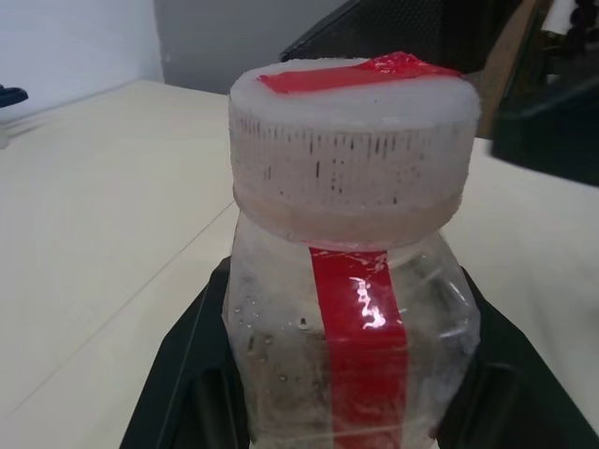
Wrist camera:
1. Guess how far the surface at (212, 287) is from the lens.
72 mm
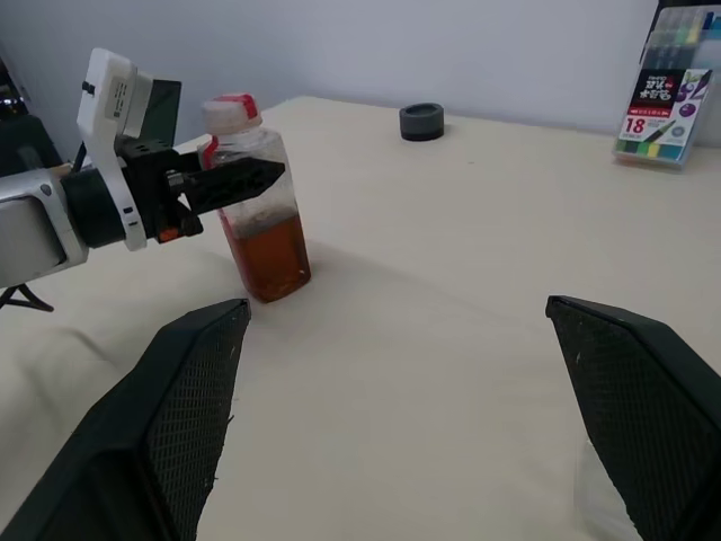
2. Guess how far the translucent reddish-brown drink seen at (268, 254) is from the lens.
351 mm
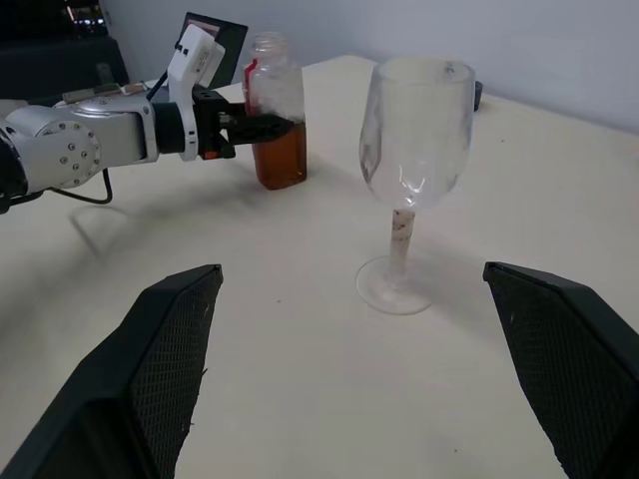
3. Guess how far the drink seen at (282, 159) is from the lens.
422 mm
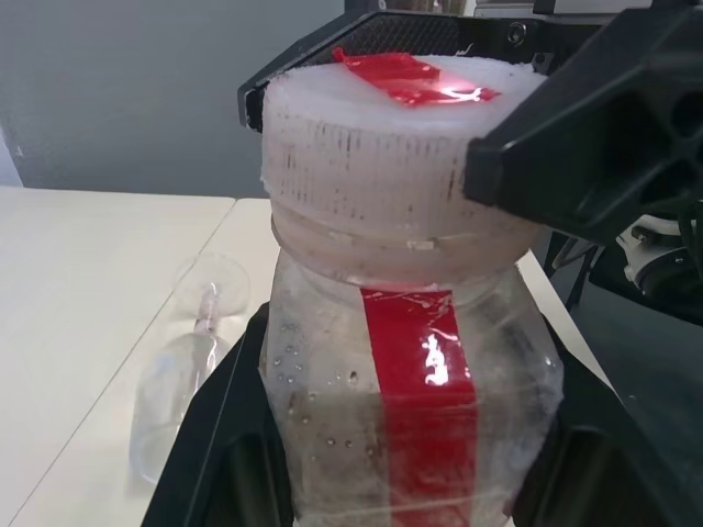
4. Guess how far the surface at (332, 478) is from the lens.
61 mm
